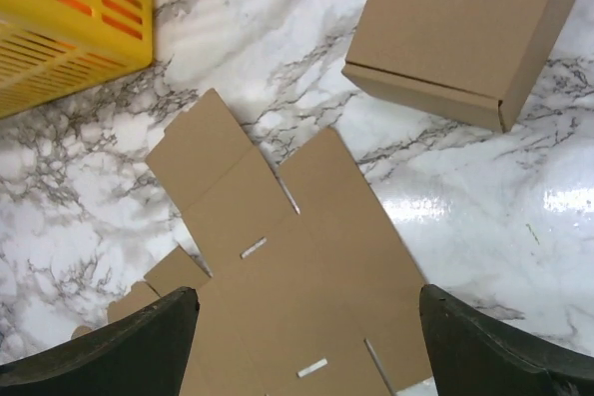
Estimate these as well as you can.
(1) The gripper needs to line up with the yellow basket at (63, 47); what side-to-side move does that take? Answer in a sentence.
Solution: Seen from the wrist camera, the yellow basket at (63, 47) is offset from the fingertips by 8.0 inches left.
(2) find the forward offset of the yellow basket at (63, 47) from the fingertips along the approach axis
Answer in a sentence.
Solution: The gripper's remaining advance to be level with the yellow basket at (63, 47) is 9.7 inches.
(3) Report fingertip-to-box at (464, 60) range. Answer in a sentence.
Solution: The distance separating the box at (464, 60) from the fingertips is 5.5 inches.
